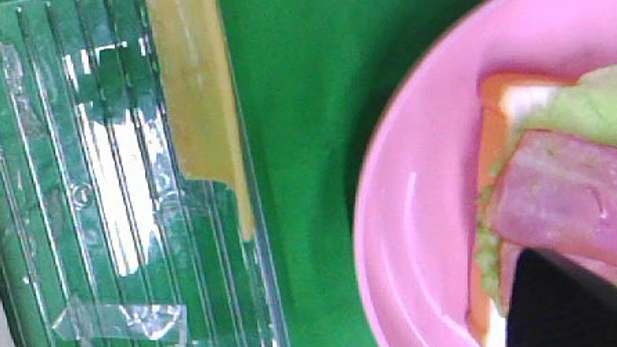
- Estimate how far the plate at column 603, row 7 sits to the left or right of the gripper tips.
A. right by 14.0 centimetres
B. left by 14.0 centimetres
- A
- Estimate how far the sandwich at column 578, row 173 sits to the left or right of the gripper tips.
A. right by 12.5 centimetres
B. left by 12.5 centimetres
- A
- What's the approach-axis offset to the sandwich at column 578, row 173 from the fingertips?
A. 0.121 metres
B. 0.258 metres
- A
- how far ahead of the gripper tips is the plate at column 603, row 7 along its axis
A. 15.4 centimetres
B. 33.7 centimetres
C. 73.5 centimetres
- A
